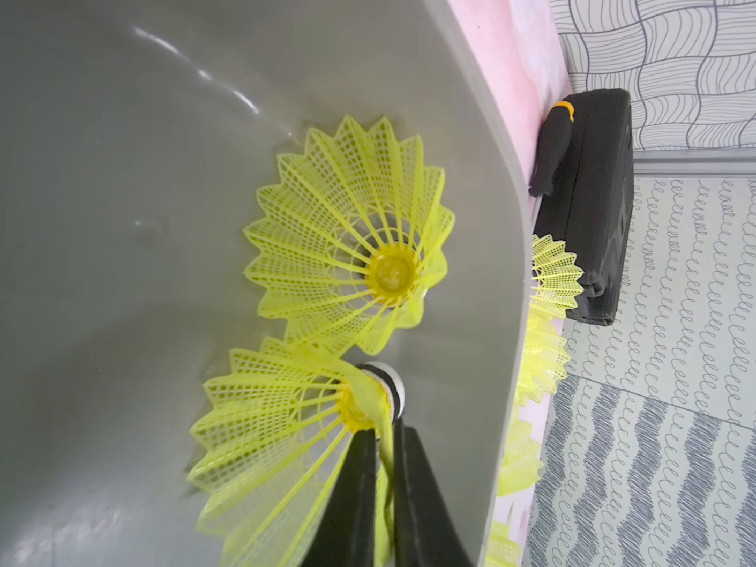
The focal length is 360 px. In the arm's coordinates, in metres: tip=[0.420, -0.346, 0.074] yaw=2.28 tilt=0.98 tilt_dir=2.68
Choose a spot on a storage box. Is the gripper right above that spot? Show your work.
Storage box: pixel (45, 156)
Where the gripper would land: (286, 401)
Gap right in the picture ≈ -0.051 m
Gap up in the picture ≈ 0.071 m
Picture right, in the arm's axes = (cos(yaw), sin(yaw)) = (cos(2.28), sin(2.28)) = (-0.651, 0.759)
Picture up, in the arm's axes = (-sin(yaw), cos(yaw)) = (-0.759, -0.651)
Move = gap right × picture right + gap up × picture up = -0.051 × (-0.651, 0.759) + 0.071 × (-0.759, -0.651) = (-0.021, -0.085) m
Goal = tip + move = (0.420, -0.346) + (-0.021, -0.085) = (0.399, -0.431) m
Length of the move = √((-0.021)² + (-0.085)²) = 0.088 m
Lined up (within 0.02 m)? 0.088 ≥ 0.02, so no
